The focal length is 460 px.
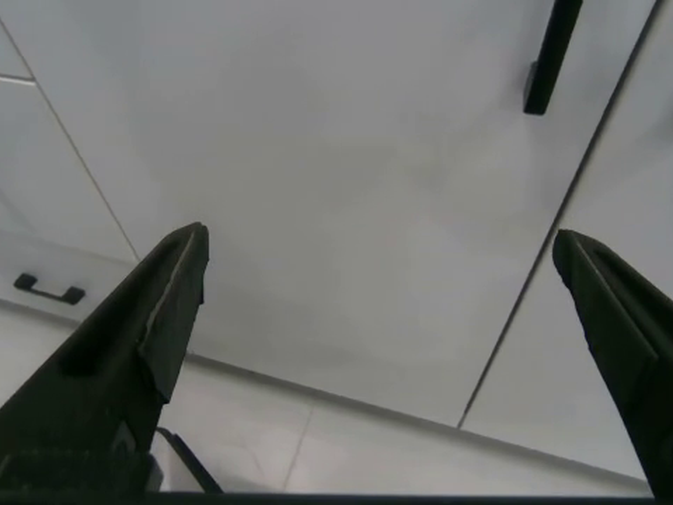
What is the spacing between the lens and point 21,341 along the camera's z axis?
2.600ft

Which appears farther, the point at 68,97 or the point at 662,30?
the point at 68,97

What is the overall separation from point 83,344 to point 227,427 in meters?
0.65

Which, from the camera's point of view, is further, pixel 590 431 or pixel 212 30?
pixel 590 431

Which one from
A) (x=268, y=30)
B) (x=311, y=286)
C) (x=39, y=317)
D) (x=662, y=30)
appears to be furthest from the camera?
(x=39, y=317)

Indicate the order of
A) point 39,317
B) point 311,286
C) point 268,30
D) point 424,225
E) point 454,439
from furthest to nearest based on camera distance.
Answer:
point 39,317 → point 454,439 → point 311,286 → point 424,225 → point 268,30

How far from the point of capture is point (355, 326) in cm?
45.9

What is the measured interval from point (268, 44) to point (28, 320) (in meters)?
0.78

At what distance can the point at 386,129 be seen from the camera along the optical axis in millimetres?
282

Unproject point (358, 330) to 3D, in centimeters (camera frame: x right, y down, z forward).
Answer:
(2.2, 7.8, 46.1)

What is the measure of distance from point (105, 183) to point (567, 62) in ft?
1.26

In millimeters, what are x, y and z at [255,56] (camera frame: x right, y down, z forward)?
(-48, -117, 276)

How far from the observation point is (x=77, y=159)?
1.346 ft

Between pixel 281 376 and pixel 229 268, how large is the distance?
0.721ft

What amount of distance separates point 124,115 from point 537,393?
17.09 inches

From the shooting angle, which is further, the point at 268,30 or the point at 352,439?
the point at 352,439

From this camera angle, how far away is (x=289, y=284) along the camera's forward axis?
0.45 metres

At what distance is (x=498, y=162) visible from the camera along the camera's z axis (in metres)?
0.27

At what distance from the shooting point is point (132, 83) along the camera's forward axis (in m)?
0.32

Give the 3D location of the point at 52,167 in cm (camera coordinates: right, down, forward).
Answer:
(-26.5, -7.9, 43.3)

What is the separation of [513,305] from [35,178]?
18.06 inches

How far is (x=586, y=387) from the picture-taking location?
399 mm

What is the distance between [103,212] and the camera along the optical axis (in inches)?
18.35
